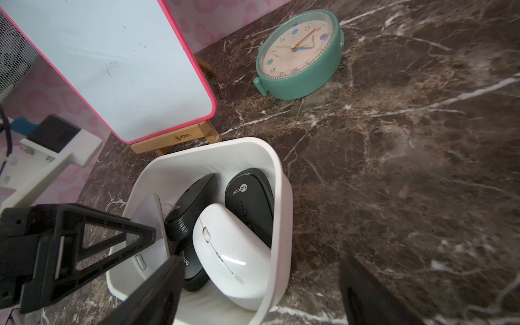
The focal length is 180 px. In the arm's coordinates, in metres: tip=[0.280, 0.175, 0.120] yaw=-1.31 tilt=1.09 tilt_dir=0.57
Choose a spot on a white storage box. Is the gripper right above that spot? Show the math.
White storage box: pixel (176, 169)
Going straight down, the gripper lands at: (314, 273)
Gap right in the picture ≈ -0.183 m
Gap up in the picture ≈ 0.132 m
Picture right, in the arm's axes = (cos(yaw), sin(yaw)) = (cos(-1.31), sin(-1.31)) = (0.258, -0.966)
Picture up, in the arm's axes = (-sin(yaw), cos(yaw)) = (0.966, 0.258)
Move = gap right · picture right + gap up · picture up = -0.183 · (0.258, -0.966) + 0.132 · (0.966, 0.258) = (0.080, 0.211) m
Target = tip + move = (0.280, 0.175) + (0.080, 0.211) = (0.360, 0.386) m
Distance to move = √(0.080² + 0.211²) = 0.226 m
Lined up (within 0.02 m)? 0.226 ≥ 0.02, so no
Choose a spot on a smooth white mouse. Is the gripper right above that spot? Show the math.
Smooth white mouse: pixel (233, 254)
Going straight down, the gripper lands at: (314, 273)
Gap right in the picture ≈ -0.058 m
Gap up in the picture ≈ 0.014 m
Picture right, in the arm's axes = (cos(yaw), sin(yaw)) = (cos(-1.31), sin(-1.31)) = (0.258, -0.966)
Picture up, in the arm's axes = (-sin(yaw), cos(yaw)) = (0.966, 0.258)
Move = gap right · picture right + gap up · picture up = -0.058 · (0.258, -0.966) + 0.014 · (0.966, 0.258) = (-0.001, 0.060) m
Target = tip + move = (0.280, 0.175) + (-0.001, 0.060) = (0.279, 0.235) m
Distance to move = √((-0.001)² + 0.060²) = 0.060 m
Lined up (within 0.02 m)? 0.060 ≥ 0.02, so no
